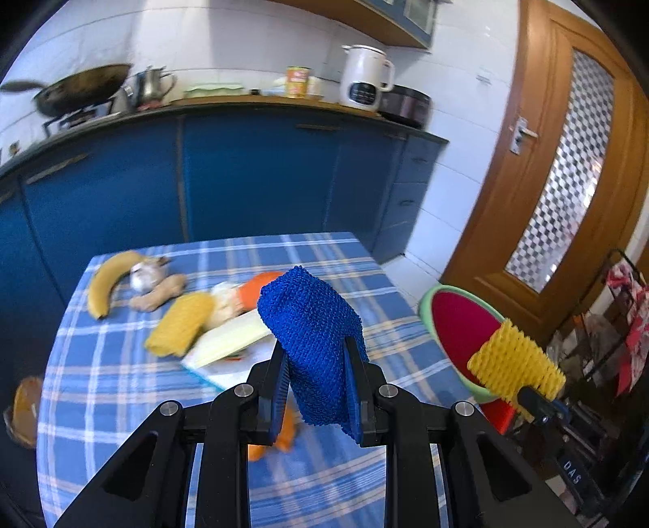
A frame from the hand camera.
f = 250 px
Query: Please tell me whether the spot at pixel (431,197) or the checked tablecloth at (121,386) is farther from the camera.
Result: For the spot at pixel (431,197) versus the checked tablecloth at (121,386), the deeper object is the spot at pixel (431,197).
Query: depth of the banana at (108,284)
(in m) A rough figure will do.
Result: From the lens, the banana at (108,284) is about 0.28 meters away.
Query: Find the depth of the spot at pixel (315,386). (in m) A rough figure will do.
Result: The depth of the spot at pixel (315,386) is 0.10 meters.
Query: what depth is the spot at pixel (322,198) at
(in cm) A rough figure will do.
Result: Relative to the camera, the spot at pixel (322,198) sits at a depth of 79 centimeters.
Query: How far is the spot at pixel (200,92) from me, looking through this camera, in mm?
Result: From where the picture was taken, the spot at pixel (200,92) is about 638 millimeters away.
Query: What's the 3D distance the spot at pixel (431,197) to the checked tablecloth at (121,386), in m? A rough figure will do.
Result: In the real scene, the spot at pixel (431,197) and the checked tablecloth at (121,386) are separated by 1.50 meters, point to point.
